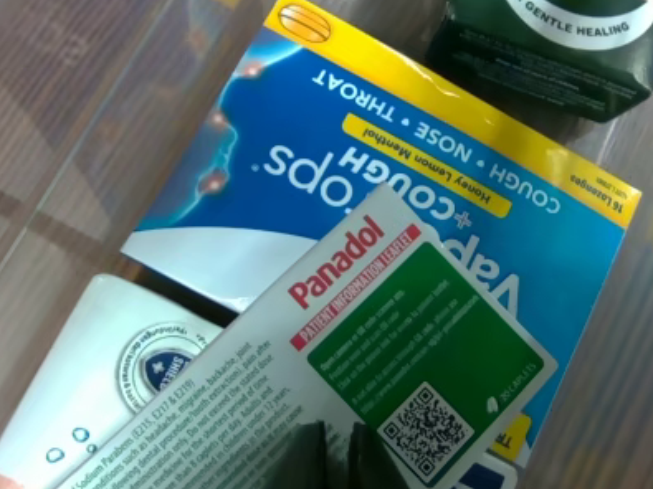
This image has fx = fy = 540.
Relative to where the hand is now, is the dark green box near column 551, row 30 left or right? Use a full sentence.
The side of the gripper that the dark green box is on is the right.
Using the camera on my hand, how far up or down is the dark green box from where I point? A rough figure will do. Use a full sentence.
In the tool frame, the dark green box's up/down displacement from the approach line is 6 cm up.
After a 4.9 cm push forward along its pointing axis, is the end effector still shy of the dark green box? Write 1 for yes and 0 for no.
1
